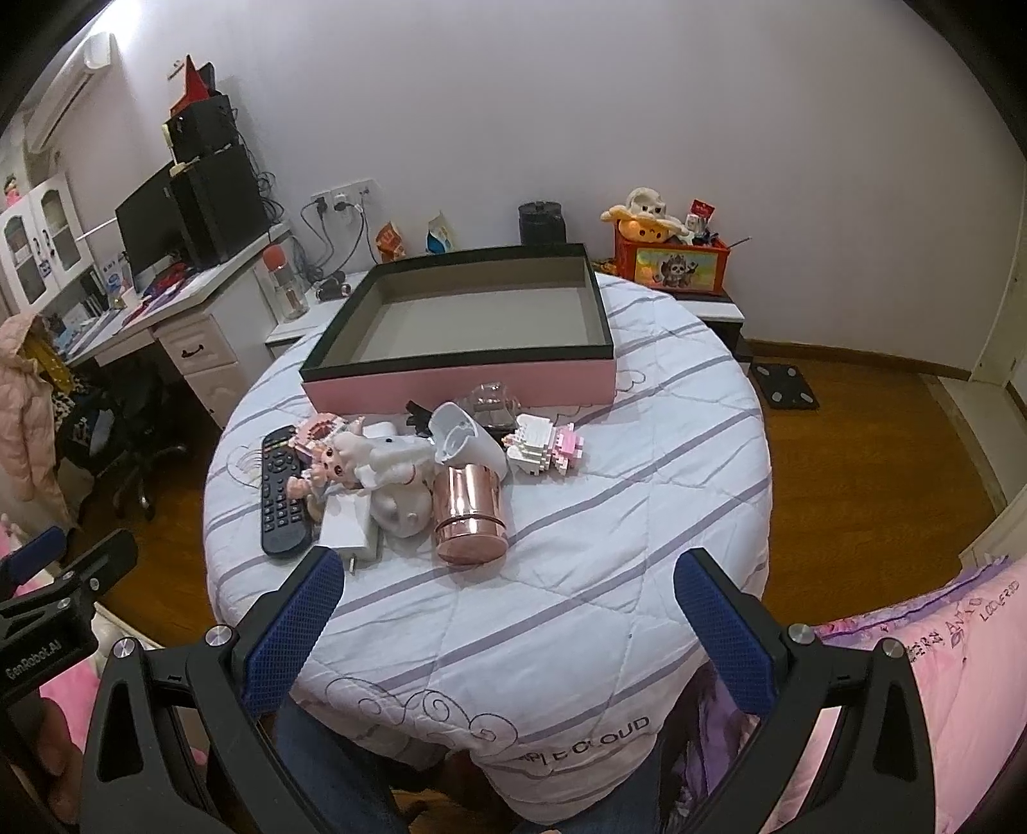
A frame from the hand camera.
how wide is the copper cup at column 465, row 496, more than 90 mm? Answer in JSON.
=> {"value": false}
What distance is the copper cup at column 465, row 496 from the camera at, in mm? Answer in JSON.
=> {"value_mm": 242}
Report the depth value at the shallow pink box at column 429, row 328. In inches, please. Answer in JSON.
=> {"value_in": 17.3}
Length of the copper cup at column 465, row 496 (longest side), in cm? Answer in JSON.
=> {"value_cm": 6.2}
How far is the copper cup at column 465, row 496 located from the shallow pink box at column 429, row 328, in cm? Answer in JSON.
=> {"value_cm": 26.5}
